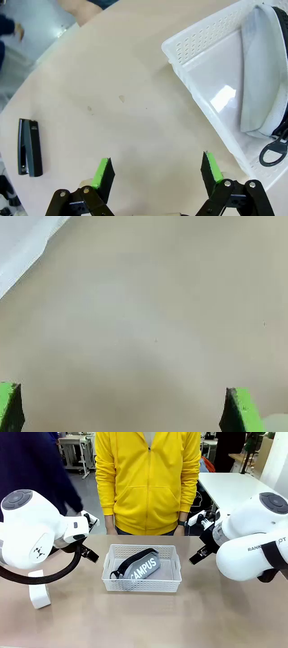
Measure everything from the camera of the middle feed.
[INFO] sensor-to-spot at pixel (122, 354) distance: 0.259 metres
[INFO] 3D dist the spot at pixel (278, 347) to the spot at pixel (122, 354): 0.124 metres
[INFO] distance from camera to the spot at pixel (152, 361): 0.264 metres
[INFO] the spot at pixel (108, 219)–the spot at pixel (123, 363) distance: 0.101 metres
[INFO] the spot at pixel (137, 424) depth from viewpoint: 0.260 metres
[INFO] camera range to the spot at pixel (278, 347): 0.288 metres
